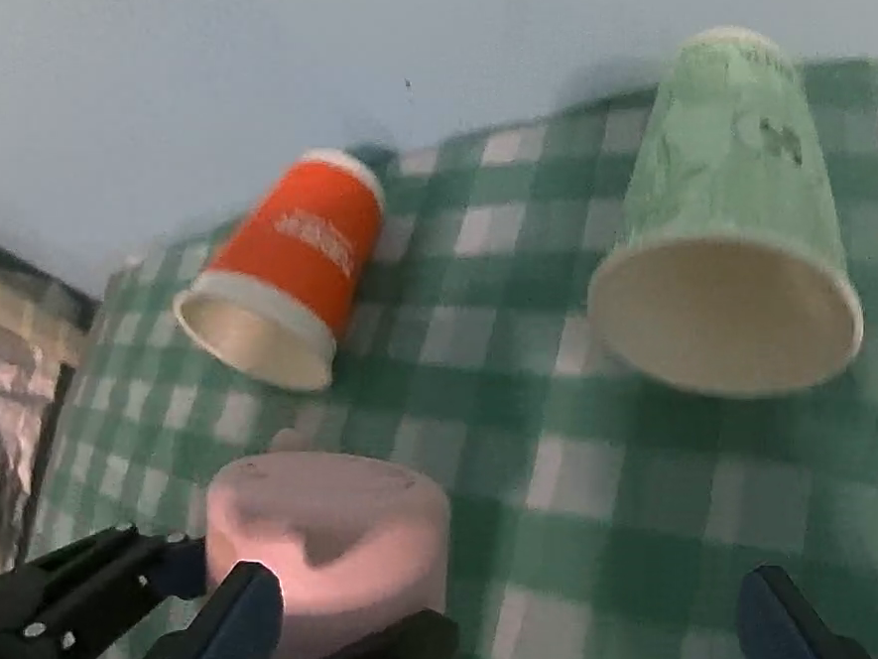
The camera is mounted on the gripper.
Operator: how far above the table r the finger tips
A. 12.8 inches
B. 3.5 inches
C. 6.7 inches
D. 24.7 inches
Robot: B.
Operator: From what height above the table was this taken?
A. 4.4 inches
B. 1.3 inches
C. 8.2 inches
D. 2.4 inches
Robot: C.
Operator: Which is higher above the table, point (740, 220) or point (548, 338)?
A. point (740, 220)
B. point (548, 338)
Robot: A.
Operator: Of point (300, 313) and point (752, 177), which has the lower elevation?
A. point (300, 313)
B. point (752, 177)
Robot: A.
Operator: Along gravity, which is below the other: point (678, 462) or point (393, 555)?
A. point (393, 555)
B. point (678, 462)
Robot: B.
